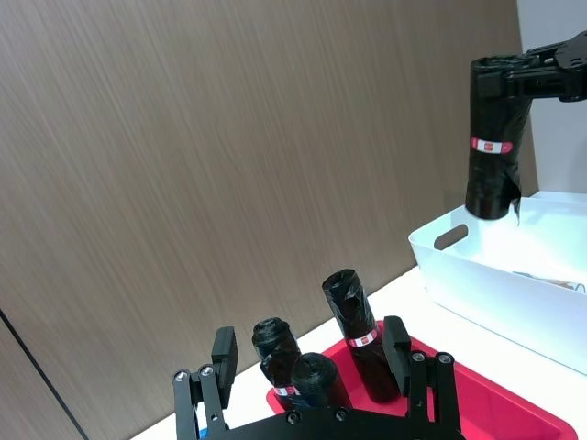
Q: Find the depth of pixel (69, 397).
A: 47.0 centimetres
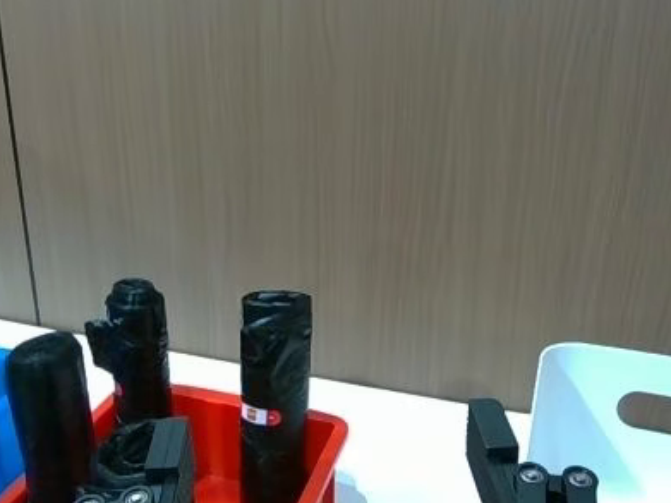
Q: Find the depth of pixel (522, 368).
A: 60.0 centimetres
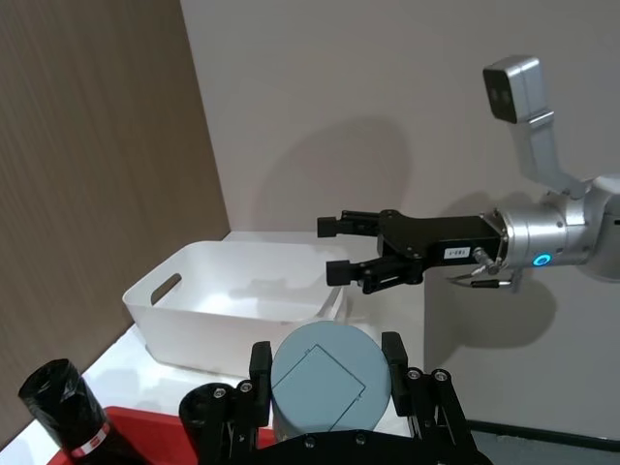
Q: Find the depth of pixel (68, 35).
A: 54.1 centimetres
